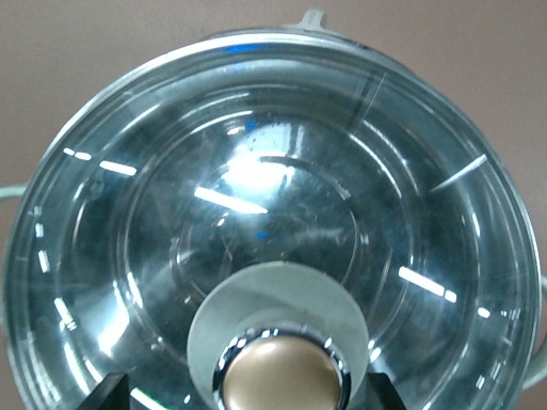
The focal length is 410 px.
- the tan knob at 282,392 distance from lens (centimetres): 13.1
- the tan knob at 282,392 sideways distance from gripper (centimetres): right: 1.3
